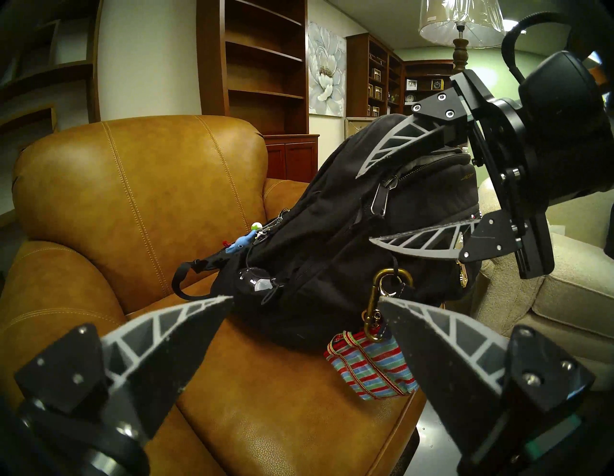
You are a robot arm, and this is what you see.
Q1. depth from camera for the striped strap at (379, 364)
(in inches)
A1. approx. 8.7 in

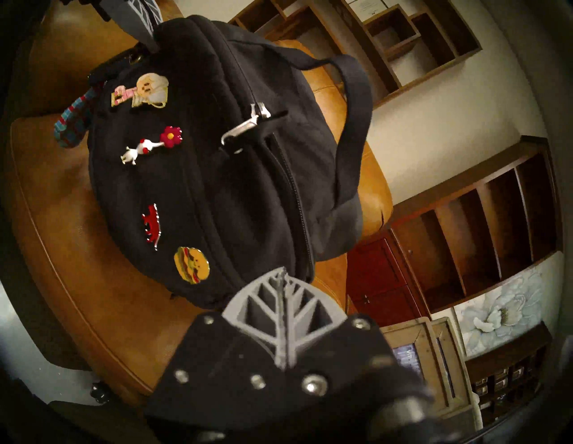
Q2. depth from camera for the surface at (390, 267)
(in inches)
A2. approx. 58.6 in

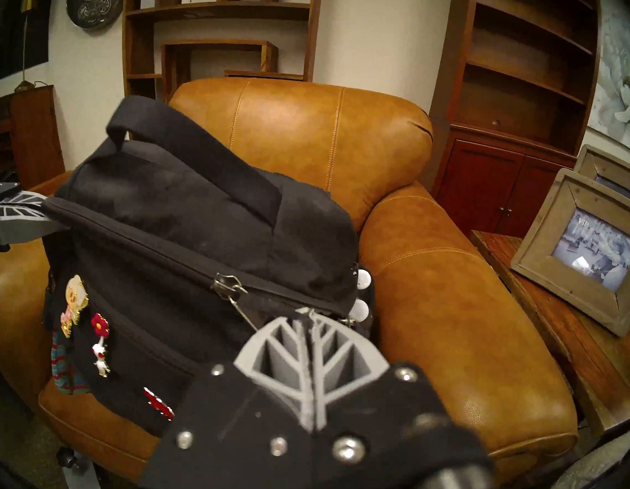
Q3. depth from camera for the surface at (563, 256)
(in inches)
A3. approx. 19.5 in

